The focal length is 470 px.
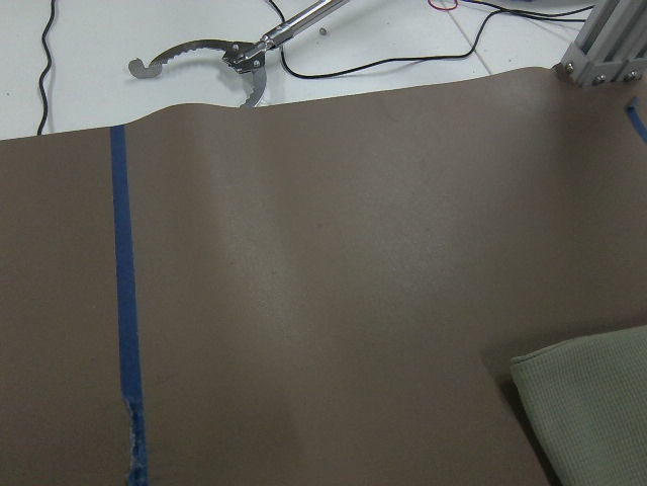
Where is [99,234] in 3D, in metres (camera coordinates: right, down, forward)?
(-0.139, -0.007, 0.291)

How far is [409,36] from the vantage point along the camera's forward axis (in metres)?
0.602

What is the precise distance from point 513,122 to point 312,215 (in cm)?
18.5

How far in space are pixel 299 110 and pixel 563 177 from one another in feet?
0.662

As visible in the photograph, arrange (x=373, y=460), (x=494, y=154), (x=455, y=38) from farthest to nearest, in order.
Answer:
(x=455, y=38) → (x=494, y=154) → (x=373, y=460)

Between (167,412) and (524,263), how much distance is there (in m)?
0.227

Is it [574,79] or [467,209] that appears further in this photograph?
[574,79]

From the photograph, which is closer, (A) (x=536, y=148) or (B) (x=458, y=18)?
(A) (x=536, y=148)

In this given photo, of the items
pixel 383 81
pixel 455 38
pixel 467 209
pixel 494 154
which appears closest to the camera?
pixel 467 209

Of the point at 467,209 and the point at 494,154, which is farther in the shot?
the point at 494,154

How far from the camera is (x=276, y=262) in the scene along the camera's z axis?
28.9 cm

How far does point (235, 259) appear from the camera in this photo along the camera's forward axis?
0.944ft

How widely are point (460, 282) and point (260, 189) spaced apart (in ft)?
0.471

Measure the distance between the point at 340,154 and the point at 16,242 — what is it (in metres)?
0.216

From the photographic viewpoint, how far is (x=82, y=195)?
30.5 centimetres

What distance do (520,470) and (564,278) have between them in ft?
0.402

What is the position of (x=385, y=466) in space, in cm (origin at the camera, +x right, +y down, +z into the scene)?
(3.0, 10.8, 23.0)

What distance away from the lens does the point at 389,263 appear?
0.962ft

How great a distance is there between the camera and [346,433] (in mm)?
238

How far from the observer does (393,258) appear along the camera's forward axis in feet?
0.969

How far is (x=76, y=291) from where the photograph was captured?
10.62 inches

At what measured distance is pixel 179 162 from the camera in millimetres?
326

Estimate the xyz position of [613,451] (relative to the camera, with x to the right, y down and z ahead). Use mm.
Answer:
(146, 103, 236)
